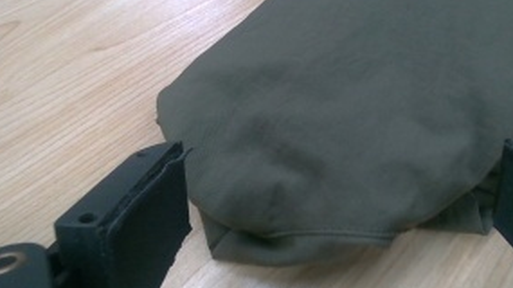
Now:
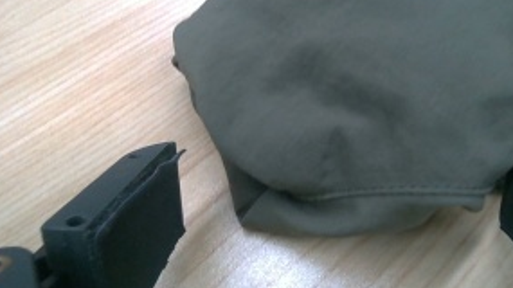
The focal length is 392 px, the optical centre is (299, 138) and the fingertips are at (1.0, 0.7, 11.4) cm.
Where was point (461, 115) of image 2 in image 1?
[367, 176]
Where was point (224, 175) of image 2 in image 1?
[199, 215]
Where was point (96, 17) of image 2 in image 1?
[92, 77]
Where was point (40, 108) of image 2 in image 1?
[45, 160]
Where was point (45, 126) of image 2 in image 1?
[50, 175]
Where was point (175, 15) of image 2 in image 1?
[159, 74]
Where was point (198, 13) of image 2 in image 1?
[177, 82]
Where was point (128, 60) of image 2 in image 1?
[119, 116]
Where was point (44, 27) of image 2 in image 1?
[47, 87]
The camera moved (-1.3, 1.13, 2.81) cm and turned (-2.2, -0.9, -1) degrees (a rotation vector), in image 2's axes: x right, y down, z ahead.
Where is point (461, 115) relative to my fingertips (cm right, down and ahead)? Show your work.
Same point in image 1: (367, 176)
Lens distortion: small
Without the rotation = (367, 176) rotated by (2.2, 0.9, 1) degrees = (373, 162)
Shift in x = 373 - 461 = -88 px
Pixels from centre = 373 - 299 = 74 px
Depth = (focal length * move right - pixels from centre * move ahead) / shift = (392 * (-1.3) - 74 * 2.81) / (-88) = (-509.6 - 207.94) / (-88) = -717.54 / (-88) = 8.2 cm
Right of the camera = (x - centre x) * depth / focal length = (461 - 299) * 8.2 / 392 = 3.4 cm
Down from the camera = (y - centre y) * depth / focal length = (115 - 138) * 8.2 / 392 = -0.5 cm
From the fingertips = (right, down, depth) - fingertips = (3.4, -0.5, 8.2) - (1.0, 0.7, 11.4) = (2.4, -1.2, -3.2) cm
Would closing now pinch that exact spot? no
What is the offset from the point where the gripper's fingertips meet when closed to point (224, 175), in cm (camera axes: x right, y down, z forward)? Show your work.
Same point in image 1: (199, 215)
Lens distortion: small
Without the rotation = (199, 215) rotated by (2.2, 0.9, 1) degrees = (205, 198)
Shift in y = 198 - 175 = 23 px
Pixels from centre = 198 - 138 = 60 px
Depth = (focal length * move down - pixels from centre * move ahead) / shift = (392 * 1.13 - 60 * 2.81) / 23 = (442.96 - 168.6) / 23 = 274.36 / 23 = 11.9 cm
Right of the camera = (x - centre x) * depth / focal length = (224 - 299) * 11.9 / 392 = -2.3 cm
Down from the camera = (y - centre y) * depth / focal length = (175 - 138) * 11.9 / 392 = 1.1 cm
From the fingertips = (right, down, depth) - fingertips = (-2.3, 1.1, 11.9) - (1.0, 0.7, 11.4) = (-3.3, 0.4, 0.5) cm
Would closing now pinch that exact spot? maybe
